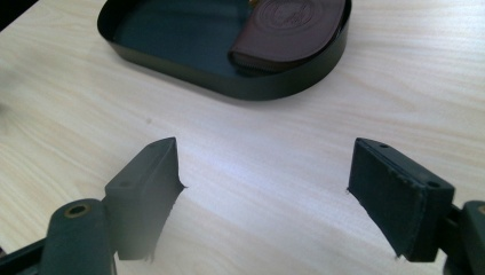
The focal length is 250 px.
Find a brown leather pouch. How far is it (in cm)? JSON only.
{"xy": [292, 26], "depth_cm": 20.8}
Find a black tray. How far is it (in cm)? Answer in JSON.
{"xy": [172, 36], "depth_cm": 29.3}
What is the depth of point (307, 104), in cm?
20.4
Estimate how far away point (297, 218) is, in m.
0.16
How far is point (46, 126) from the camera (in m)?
0.27
